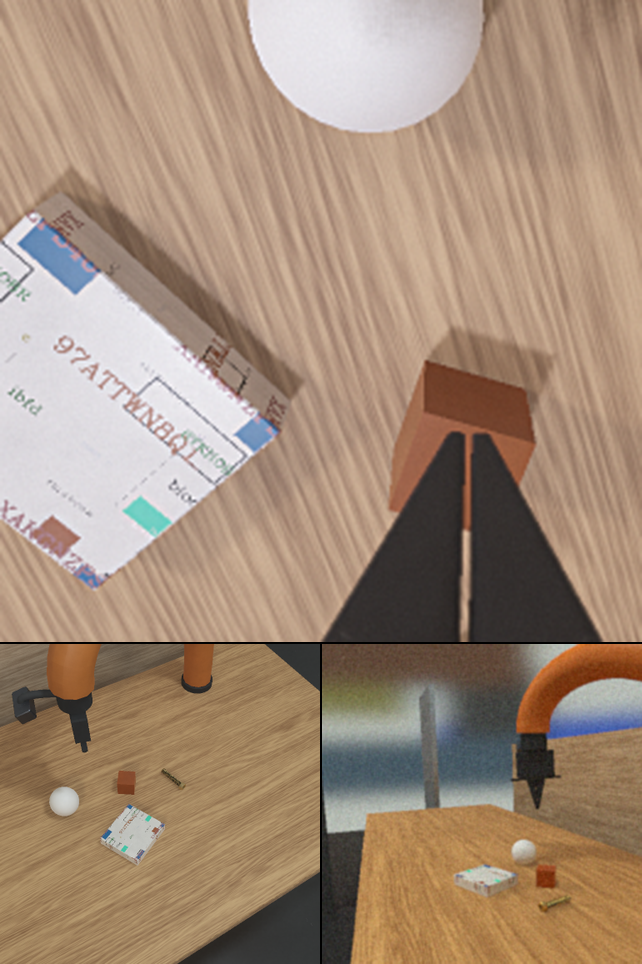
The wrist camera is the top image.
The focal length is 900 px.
the ball at (366,11) depth (from camera) - 22.3 cm
camera depth of the cube at (459,410) - 30.3 cm
the box at (72,393) z distance from camera - 32.6 cm
distance from camera to point (62,320) - 31.5 cm
point (586,380) z-depth - 32.7 cm
point (574,64) z-depth - 28.3 cm
